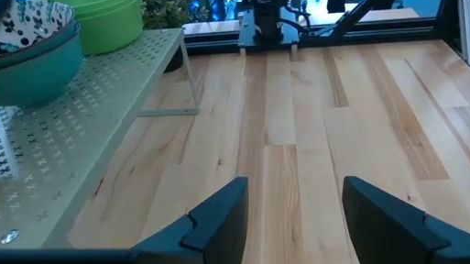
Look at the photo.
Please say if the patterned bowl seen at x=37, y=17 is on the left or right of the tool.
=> Left, as far as I can tell.
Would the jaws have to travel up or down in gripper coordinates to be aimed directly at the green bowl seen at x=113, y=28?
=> For pointing at the green bowl seen at x=113, y=28, the required vertical shift in the tool frame is up.
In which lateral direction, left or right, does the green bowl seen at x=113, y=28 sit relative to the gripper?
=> Left, that's it.
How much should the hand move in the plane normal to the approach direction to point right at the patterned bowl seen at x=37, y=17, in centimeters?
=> You'd move 24.2 cm to the left and 7.0 cm up.
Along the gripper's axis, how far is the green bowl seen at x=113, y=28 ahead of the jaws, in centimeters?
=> 26.2 cm from the fingertips.
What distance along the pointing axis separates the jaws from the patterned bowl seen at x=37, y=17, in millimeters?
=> About 218 mm, forward only.
